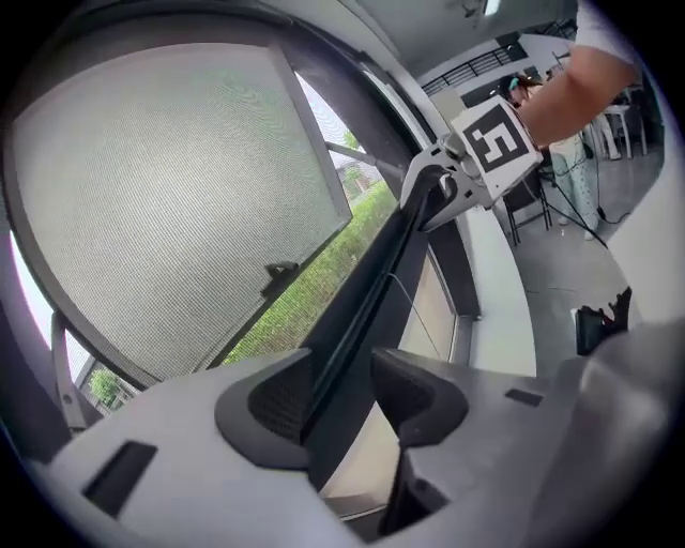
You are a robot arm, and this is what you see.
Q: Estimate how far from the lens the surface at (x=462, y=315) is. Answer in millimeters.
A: 696
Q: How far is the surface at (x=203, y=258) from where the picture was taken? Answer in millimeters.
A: 289
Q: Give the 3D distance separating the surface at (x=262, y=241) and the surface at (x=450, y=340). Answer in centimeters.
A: 88.1
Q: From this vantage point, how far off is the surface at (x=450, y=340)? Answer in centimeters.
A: 66.0
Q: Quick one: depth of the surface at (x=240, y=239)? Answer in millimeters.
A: 353
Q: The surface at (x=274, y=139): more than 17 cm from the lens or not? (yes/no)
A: yes
